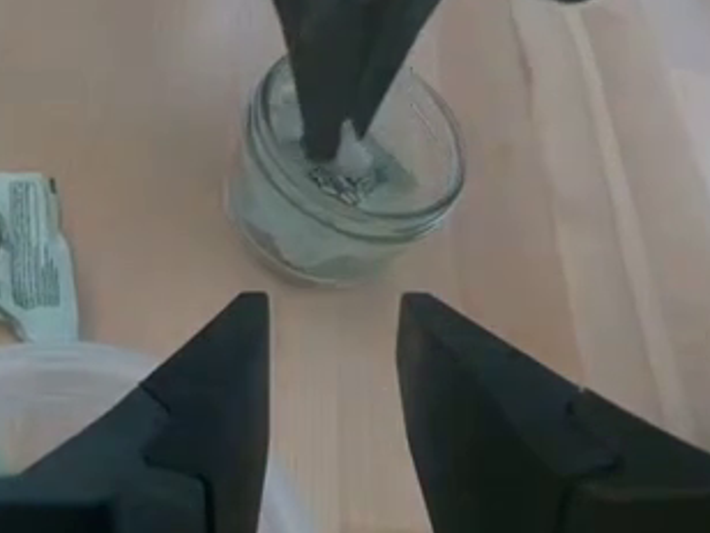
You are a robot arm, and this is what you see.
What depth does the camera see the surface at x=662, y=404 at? ~299 mm
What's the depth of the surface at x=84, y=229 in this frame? ~232 mm
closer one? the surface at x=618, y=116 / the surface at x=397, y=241 the surface at x=397, y=241
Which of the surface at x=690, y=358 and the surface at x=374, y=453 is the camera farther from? the surface at x=690, y=358
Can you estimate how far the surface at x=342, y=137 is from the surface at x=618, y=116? ~219 mm
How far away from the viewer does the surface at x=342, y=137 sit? ~220 mm
